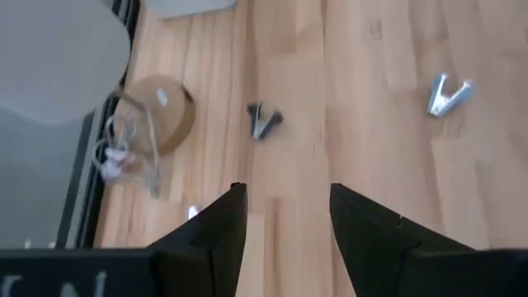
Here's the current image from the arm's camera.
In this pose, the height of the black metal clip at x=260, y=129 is 2.8 cm.
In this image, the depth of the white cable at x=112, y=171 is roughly 44.1 cm.
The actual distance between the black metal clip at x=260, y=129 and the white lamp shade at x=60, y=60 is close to 25.4 cm.
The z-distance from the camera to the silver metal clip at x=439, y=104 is 36.3 cm.
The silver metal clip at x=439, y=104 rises 2.5 cm from the table.
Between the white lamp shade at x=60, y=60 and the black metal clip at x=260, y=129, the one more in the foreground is the white lamp shade.
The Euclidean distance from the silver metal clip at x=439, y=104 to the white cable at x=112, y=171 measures 50.9 cm.
